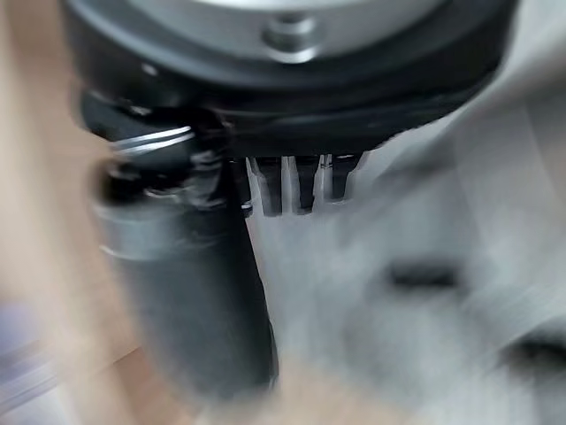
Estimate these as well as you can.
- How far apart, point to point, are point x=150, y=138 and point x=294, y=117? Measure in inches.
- 1.3 inches
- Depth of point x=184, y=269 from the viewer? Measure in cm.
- 7.0 centimetres
